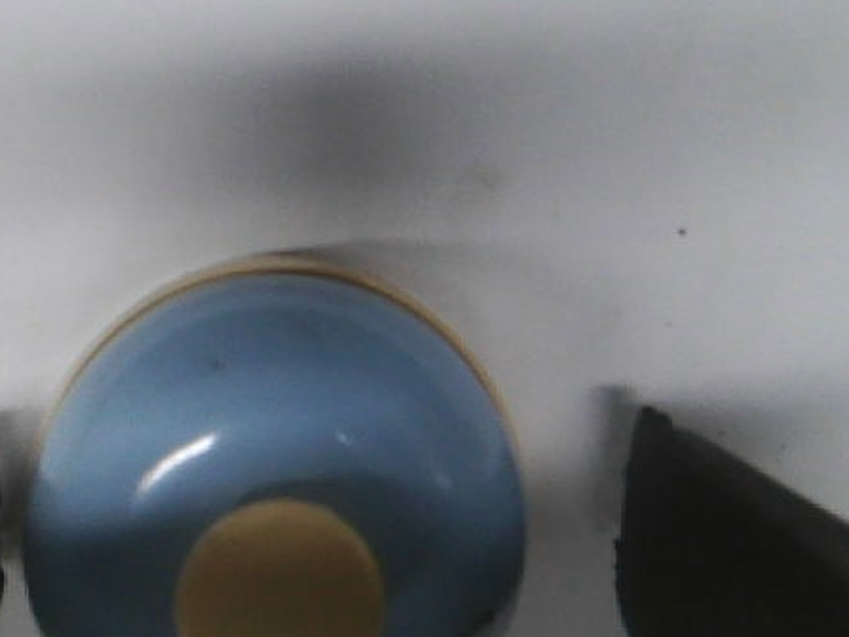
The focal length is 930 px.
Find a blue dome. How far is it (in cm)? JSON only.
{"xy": [272, 514], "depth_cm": 9.0}
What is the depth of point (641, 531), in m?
0.104
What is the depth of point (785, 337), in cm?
13.4
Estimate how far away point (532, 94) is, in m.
0.132
